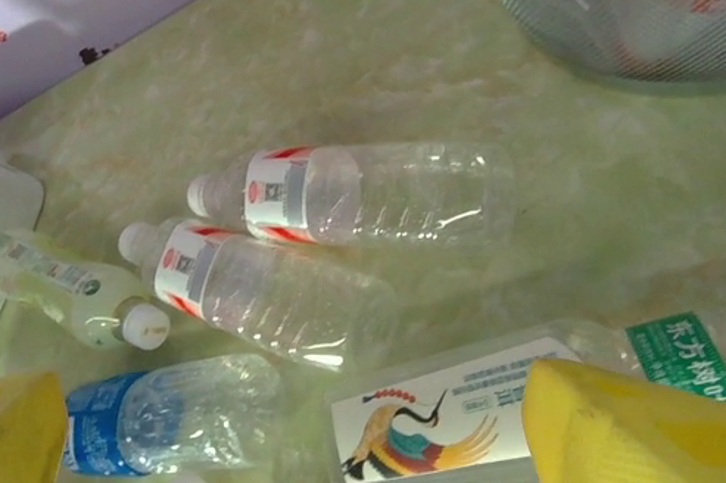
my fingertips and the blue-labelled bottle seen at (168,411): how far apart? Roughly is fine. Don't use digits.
Thirty centimetres
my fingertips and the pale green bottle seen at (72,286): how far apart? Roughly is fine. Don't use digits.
Thirty-eight centimetres
